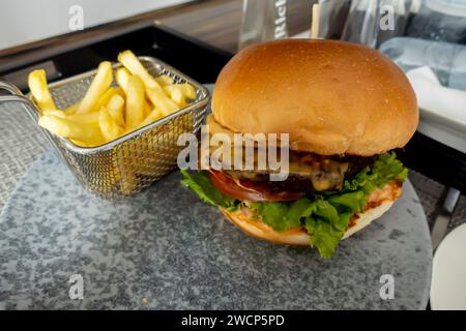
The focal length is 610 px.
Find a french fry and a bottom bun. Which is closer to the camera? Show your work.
French fry: pixel (148, 83), depth ~ 37.0 cm
Bottom bun: pixel (301, 235), depth ~ 33.5 cm
Comparison: 33.5 < 37.0
Answer: bottom bun
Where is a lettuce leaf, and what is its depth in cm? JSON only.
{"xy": [316, 208], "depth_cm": 32.7}
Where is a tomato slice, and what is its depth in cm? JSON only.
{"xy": [249, 189], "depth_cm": 33.2}
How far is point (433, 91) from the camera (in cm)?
44.2
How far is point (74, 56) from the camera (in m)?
0.483
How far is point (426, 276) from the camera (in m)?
0.325
